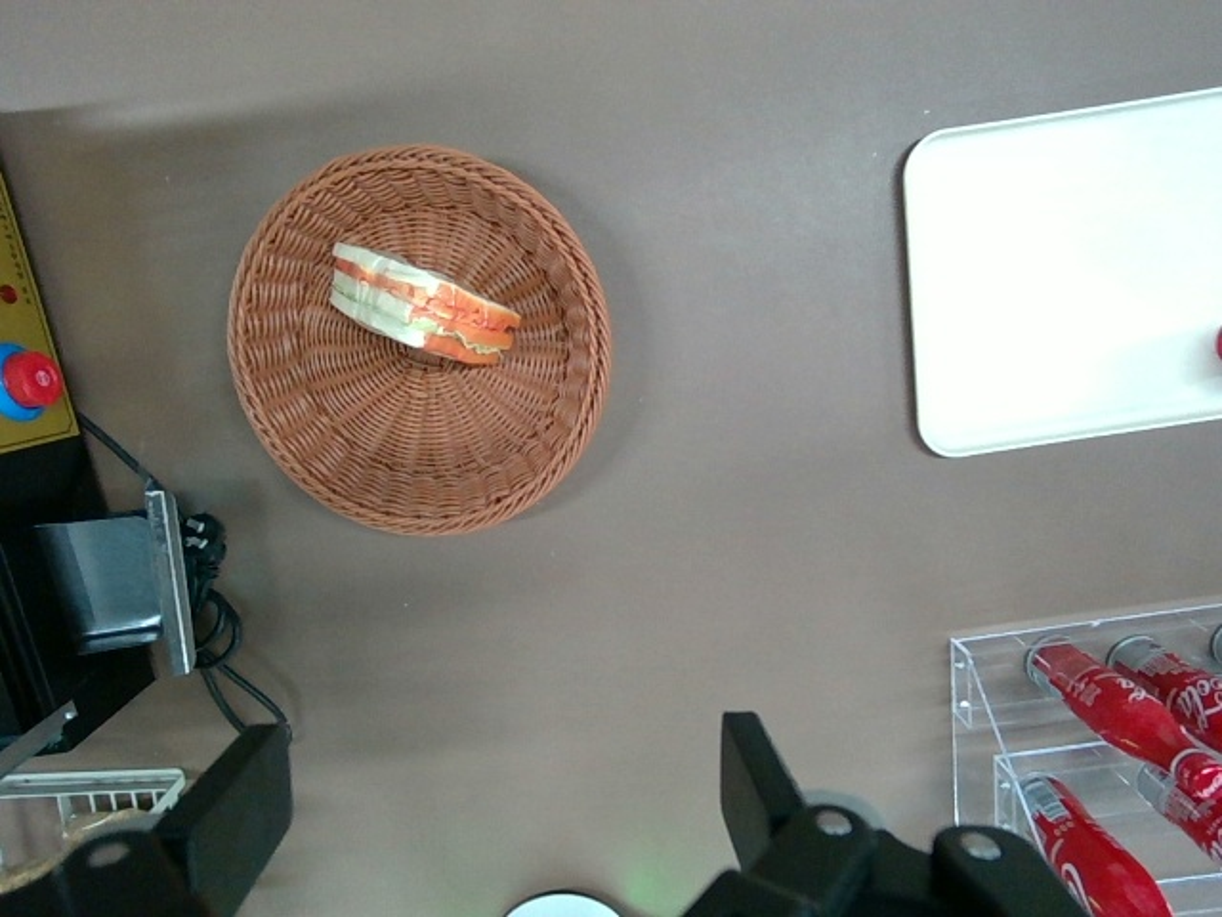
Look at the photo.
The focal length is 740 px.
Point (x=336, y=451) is 1 inch above the table.
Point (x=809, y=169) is 0 inches above the table.
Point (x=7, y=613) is 5 inches above the table.
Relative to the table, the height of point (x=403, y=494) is 1 inch.
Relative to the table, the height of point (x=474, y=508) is 2 inches.
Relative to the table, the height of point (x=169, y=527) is 3 inches.
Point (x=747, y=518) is 0 inches above the table.
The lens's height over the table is 25 inches.
